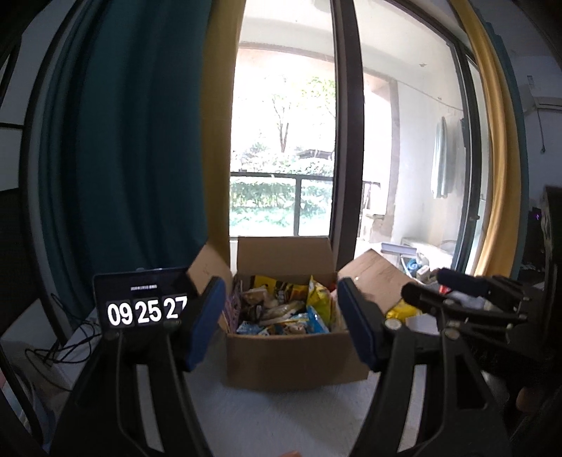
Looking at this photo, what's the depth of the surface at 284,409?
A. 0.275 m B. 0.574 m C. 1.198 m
A
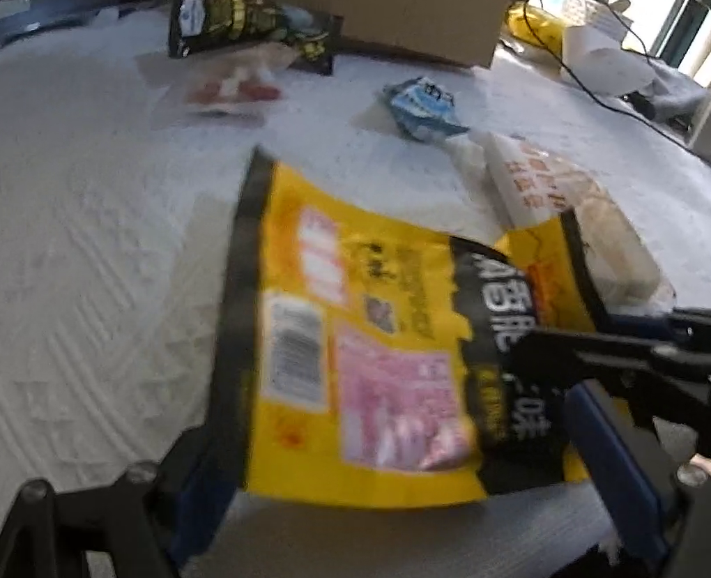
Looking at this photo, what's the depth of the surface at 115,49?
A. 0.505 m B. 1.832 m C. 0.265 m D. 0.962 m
C
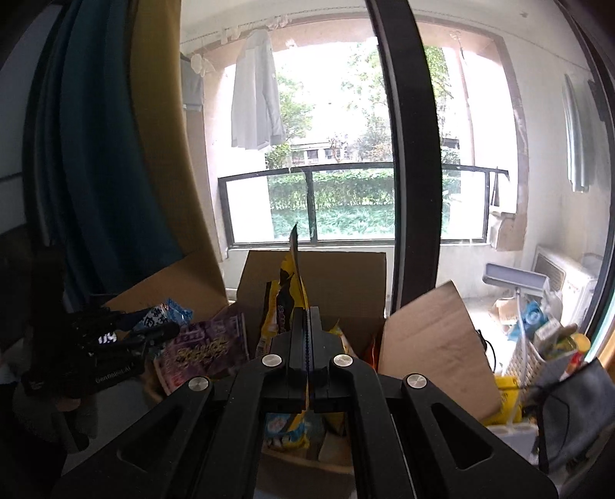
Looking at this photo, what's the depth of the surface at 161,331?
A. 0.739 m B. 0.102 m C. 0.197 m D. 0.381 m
C
